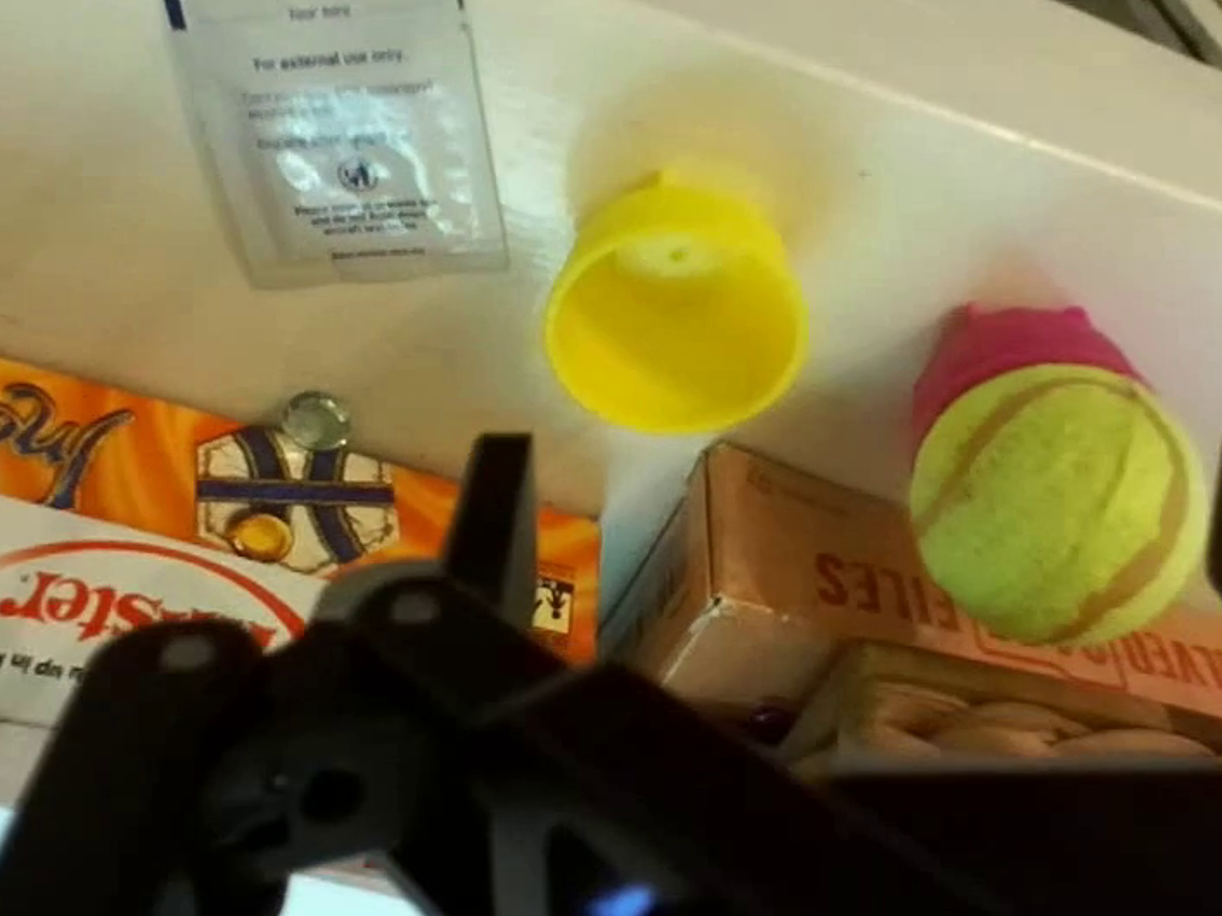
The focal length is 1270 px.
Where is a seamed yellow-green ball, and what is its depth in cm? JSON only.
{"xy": [1060, 510], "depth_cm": 25.7}
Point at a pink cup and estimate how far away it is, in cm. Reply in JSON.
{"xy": [1005, 348], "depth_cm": 28.8}
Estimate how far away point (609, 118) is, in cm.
28.6
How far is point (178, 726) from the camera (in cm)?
9.9
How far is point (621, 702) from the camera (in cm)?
9.4
